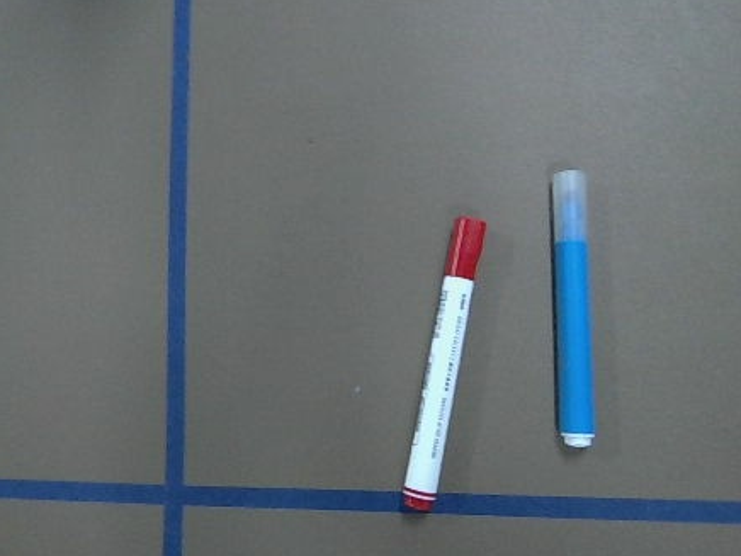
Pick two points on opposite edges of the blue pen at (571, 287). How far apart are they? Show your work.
Real span ~ 13.4 cm
Opposite edges: (568, 170), (577, 446)
Span in pixels = sqrt((577 - 568)**2 + (446 - 170)**2) = 276 px
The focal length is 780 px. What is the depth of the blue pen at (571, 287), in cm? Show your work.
Depth = focal length * real span / span in pixels = 780 * 13.4 / 276 = 37.9 cm
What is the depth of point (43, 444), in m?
0.420
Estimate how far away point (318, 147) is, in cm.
42.3
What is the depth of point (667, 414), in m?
0.374
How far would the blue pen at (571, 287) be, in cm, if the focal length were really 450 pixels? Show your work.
Depth = focal length * real span / span in pixels = 450 * 13.4 / 276 = 21.8 cm
